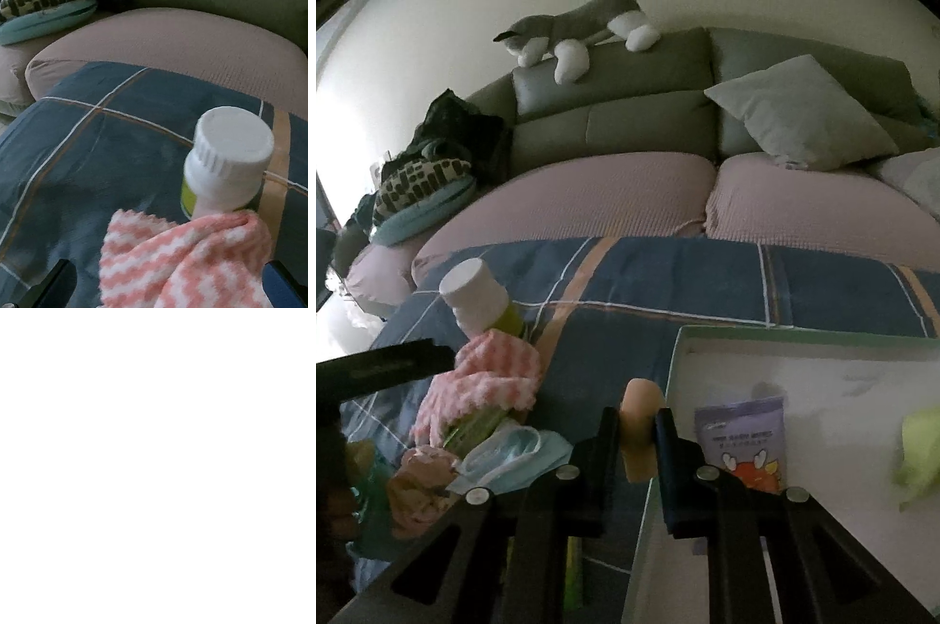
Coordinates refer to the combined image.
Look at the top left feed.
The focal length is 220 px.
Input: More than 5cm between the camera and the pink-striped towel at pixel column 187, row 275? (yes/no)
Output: yes
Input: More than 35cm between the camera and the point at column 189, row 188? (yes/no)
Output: no
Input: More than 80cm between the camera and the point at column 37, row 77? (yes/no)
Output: no
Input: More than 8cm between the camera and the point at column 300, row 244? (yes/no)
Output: yes
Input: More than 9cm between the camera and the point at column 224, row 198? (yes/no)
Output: yes
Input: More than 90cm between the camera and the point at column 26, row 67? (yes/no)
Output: no
